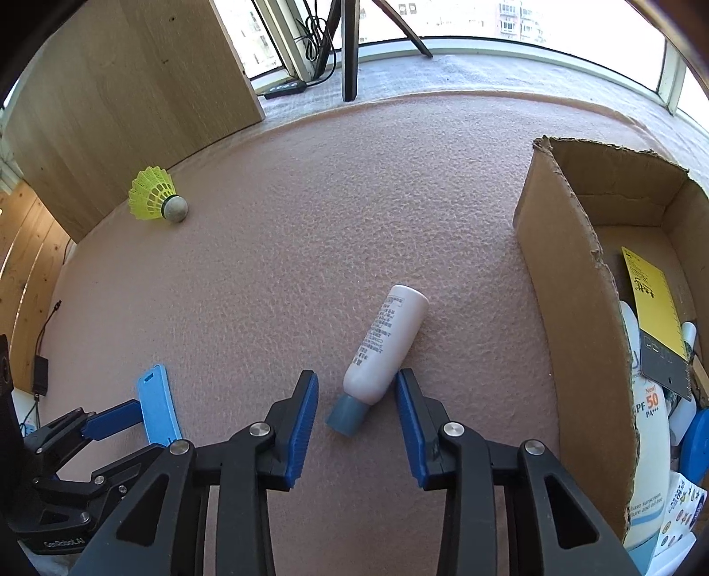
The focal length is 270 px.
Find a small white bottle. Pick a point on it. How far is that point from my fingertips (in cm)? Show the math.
Where the fingertips would meet: at (358, 382), depth ≈ 12.9 cm
Small white bottle: at (382, 351), depth ≈ 11.3 cm
Ahead = object depth - fingertip depth = 11.3 - 12.9 = -1.6 cm
Right of the fingertips ≈ 1.0 cm
Down from the fingertips ≈ -1.8 cm
Total distance = sqrt(ahead^2 + right^2 + down^2) = sqrt((-1.6)^2 + 1.0^2 + (-1.8)^2) = 2.6 cm
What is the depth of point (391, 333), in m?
0.115
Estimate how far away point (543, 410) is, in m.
0.101
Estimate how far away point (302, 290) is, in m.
0.155
